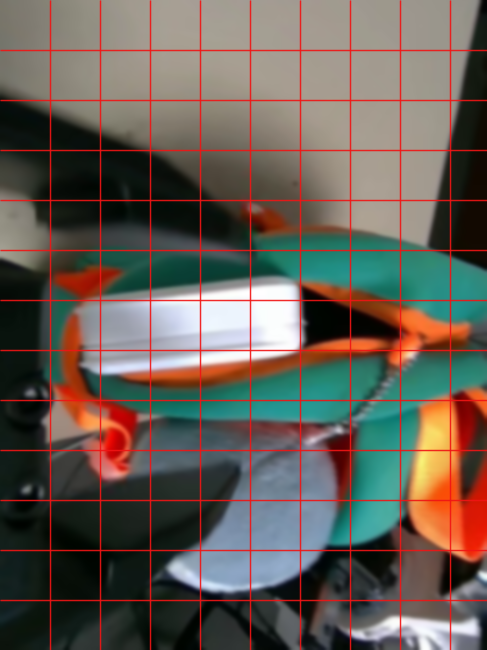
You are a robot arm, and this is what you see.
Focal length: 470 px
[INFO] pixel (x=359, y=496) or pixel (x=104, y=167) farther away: pixel (x=359, y=496)
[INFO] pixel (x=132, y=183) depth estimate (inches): 3
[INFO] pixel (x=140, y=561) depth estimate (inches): 3
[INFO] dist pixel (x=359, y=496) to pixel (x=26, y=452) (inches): 6
